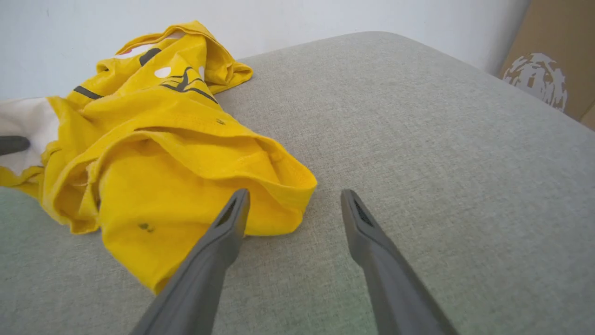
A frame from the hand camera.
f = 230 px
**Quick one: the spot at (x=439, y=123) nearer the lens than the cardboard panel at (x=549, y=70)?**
Yes.

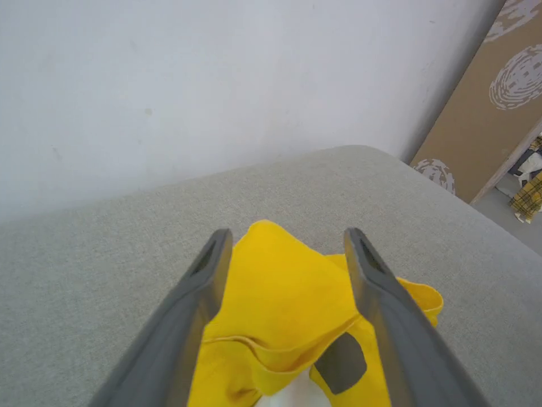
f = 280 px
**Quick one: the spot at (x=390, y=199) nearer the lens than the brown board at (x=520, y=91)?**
Yes.

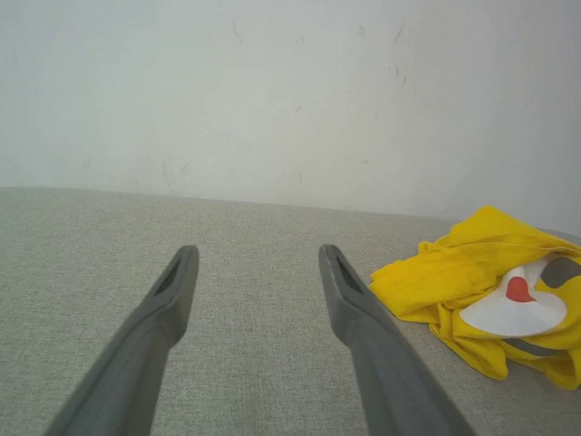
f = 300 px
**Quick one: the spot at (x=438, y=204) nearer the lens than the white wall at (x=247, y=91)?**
No.

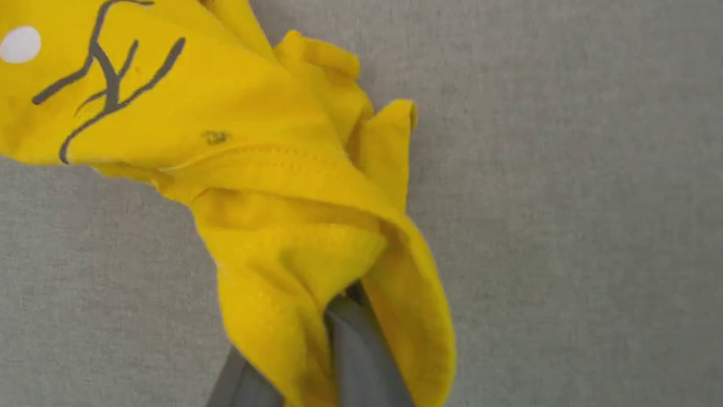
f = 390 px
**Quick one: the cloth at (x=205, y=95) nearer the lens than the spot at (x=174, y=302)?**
Yes.

